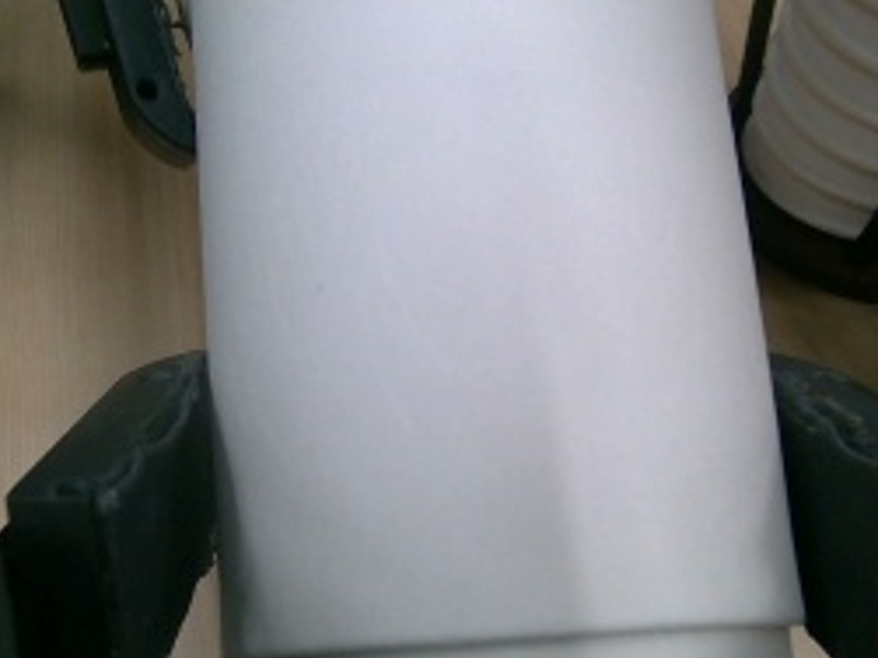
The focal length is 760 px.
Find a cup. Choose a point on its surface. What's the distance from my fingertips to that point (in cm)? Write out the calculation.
Where the fingertips would meet: pixel (474, 418), depth ≈ 11.2 cm
Cup: pixel (487, 323), depth ≈ 7.5 cm
Ahead = object depth - fingertip depth = 7.5 - 11.2 = -3.7 cm
Right of the fingertips ≈ -0.2 cm
Down from the fingertips ≈ -1.2 cm
Straight-line distance = √(ahead² + right² + down²) = √((-3.7)² + (-0.2)² + (-1.2)²) = 3.9 cm
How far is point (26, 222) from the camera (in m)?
0.28
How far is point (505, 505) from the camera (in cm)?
7.2
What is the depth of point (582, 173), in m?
0.08
